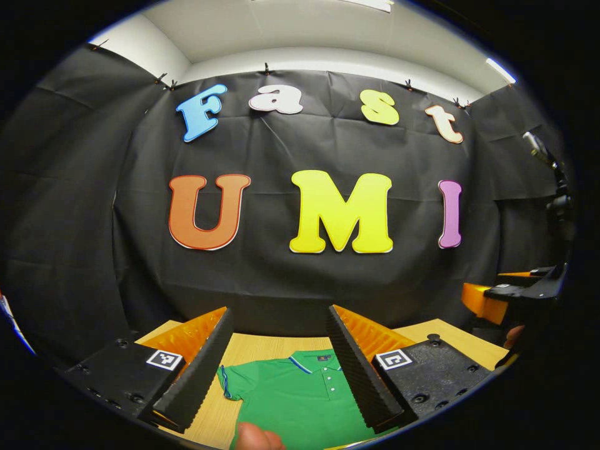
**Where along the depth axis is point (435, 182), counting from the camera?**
69 cm

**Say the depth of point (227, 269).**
61 cm

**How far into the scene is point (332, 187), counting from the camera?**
66 cm

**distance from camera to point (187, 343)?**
8 cm

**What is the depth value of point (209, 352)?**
8 cm

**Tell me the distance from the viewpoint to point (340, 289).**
62 cm

